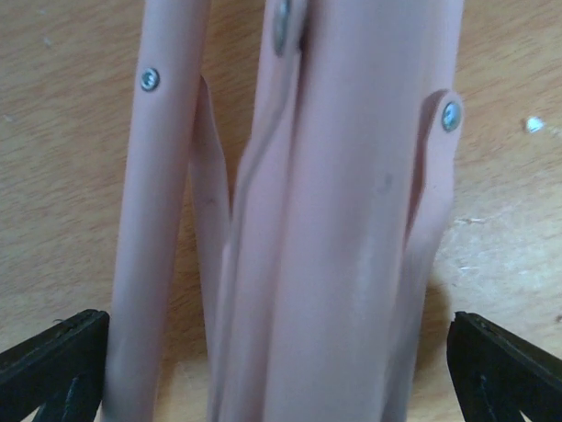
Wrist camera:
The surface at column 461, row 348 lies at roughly 3.5 inches from the camera.
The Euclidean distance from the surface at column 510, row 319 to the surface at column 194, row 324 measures 3.6 inches.
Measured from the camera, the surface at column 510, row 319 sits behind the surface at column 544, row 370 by 1.5 inches.
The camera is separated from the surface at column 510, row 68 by 3.6 inches.
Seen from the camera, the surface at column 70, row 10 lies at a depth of 3.7 inches.
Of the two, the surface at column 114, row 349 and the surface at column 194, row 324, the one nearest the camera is the surface at column 114, row 349.
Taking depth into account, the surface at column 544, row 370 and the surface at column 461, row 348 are 1.1 inches apart.
